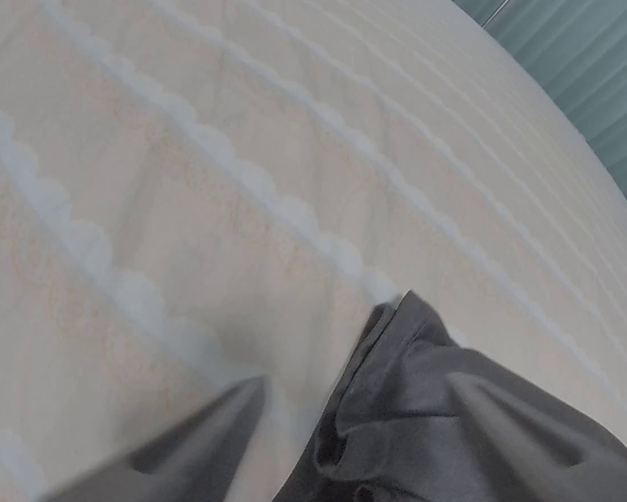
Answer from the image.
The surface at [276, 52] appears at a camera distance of 20.1 cm.
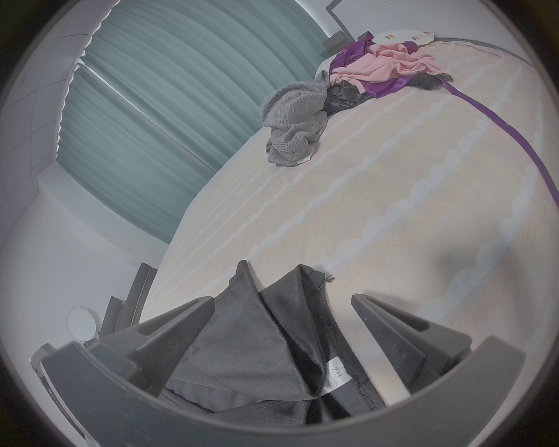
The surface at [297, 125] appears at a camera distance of 23.6 cm.
